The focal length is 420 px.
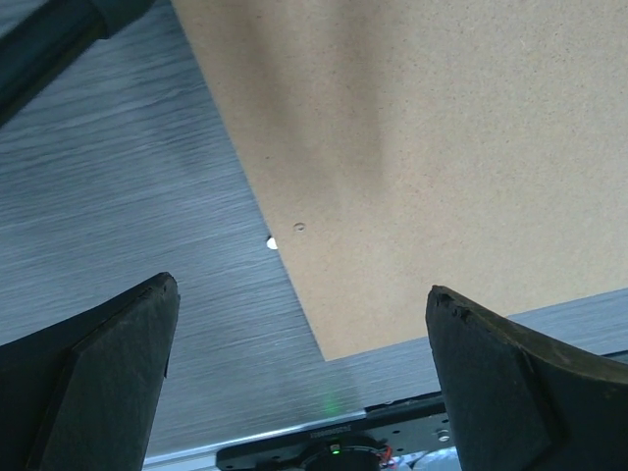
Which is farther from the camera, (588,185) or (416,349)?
(416,349)

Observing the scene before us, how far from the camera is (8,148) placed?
0.154 metres

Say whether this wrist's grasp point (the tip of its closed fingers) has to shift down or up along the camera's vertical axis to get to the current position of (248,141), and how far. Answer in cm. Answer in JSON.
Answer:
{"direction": "up", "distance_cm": 5.5}

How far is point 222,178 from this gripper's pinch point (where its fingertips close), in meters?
0.060

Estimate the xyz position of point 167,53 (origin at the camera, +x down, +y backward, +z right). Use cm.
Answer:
(-6.0, -14.0, -4.9)

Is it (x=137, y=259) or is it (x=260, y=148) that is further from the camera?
(x=137, y=259)

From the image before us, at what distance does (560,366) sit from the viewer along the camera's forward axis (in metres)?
0.074

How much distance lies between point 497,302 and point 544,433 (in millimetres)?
195

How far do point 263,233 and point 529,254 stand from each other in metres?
0.145

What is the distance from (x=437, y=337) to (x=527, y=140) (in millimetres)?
100

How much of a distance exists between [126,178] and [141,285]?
5.7 cm

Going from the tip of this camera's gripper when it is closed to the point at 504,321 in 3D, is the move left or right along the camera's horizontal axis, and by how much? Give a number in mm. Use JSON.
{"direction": "right", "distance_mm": 52}

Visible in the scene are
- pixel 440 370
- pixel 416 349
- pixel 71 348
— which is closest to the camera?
pixel 71 348

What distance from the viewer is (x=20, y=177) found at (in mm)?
163

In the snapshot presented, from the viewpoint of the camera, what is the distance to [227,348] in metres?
0.255

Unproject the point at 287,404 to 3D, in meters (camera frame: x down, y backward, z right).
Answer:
(0.125, -0.312, -0.019)

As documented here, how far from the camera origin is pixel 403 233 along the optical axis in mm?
208

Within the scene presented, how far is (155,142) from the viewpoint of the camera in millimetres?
161

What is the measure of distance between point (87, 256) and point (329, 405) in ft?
0.688

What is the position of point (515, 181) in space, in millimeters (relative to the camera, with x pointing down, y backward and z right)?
(-25, -194, 92)

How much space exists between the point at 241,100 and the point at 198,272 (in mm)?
93

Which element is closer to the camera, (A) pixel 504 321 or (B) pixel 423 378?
(A) pixel 504 321

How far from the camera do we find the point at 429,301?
14.6cm

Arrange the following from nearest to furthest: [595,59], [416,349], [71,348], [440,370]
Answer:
[71,348] < [440,370] < [595,59] < [416,349]

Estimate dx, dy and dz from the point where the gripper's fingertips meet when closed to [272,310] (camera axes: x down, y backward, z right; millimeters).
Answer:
(23, -88, -19)

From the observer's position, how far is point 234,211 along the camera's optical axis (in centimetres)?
18.7

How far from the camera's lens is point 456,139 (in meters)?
0.176
